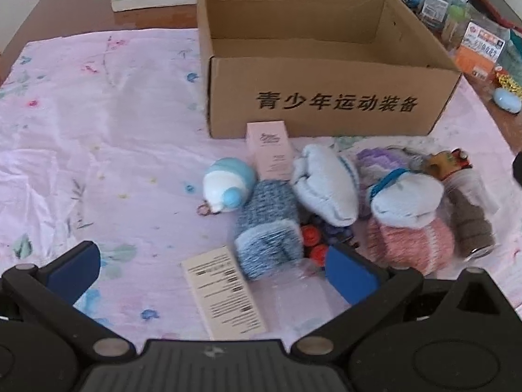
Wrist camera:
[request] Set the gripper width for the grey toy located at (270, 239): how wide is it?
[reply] About 50 mm
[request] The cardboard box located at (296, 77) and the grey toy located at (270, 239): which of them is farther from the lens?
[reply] The cardboard box
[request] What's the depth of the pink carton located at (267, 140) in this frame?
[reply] About 340 mm
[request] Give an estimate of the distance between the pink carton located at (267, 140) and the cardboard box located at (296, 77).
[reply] About 69 mm
